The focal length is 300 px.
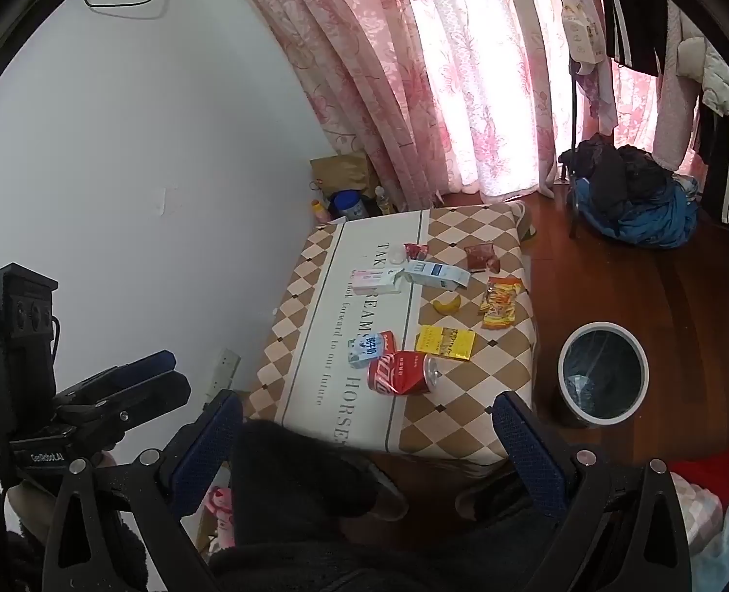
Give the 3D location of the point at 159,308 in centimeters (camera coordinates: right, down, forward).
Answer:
(-61.0, 3.1, 74.4)

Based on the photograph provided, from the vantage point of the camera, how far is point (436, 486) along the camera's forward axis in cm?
72.5

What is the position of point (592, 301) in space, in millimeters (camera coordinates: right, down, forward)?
(798, 10, 836)

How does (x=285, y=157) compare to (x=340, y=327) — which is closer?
(x=340, y=327)

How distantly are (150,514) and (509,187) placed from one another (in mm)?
1431

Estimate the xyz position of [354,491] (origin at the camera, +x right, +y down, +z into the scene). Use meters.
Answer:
(-0.023, 0.421, 0.550)

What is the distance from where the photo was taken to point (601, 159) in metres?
0.789

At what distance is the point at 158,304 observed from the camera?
742 mm

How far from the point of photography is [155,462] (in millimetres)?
61

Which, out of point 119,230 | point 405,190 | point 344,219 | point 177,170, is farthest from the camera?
point 344,219

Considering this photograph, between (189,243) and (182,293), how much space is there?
0.533 ft

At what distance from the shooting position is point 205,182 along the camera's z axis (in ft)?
2.885

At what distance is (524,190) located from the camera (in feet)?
3.867

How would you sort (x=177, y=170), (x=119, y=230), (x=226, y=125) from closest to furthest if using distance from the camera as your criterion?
(x=119, y=230) → (x=177, y=170) → (x=226, y=125)

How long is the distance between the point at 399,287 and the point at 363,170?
0.901m

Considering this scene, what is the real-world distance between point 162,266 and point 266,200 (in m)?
0.543

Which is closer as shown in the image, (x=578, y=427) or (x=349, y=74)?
(x=578, y=427)

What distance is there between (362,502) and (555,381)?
0.658m

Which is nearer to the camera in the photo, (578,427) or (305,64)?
(578,427)

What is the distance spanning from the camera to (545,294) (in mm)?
930

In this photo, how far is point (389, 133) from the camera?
1.016 m

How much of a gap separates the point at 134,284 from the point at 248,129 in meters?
0.761

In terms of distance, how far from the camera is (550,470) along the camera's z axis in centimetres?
6.1
